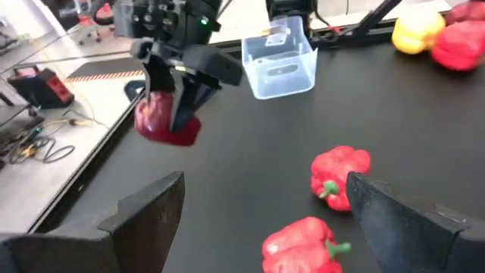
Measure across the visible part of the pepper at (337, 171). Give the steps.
Actual span ≈ 7.1 cm
Opposite edges: (325, 199), (349, 147)
Apparent span = √((349 − 325)² + (199 − 147)²) = 57 px
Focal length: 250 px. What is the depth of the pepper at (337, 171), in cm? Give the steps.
Distance = focal length × actual span / apparent span = 250 × 7.1 / 57 = 31.1 cm
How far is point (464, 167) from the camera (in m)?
0.303
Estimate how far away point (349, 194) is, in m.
0.105
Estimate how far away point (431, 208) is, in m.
0.070
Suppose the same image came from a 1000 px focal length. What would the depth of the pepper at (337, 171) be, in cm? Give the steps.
Distance = focal length × actual span / apparent span = 1000 × 7.1 / 57 = 124.6 cm
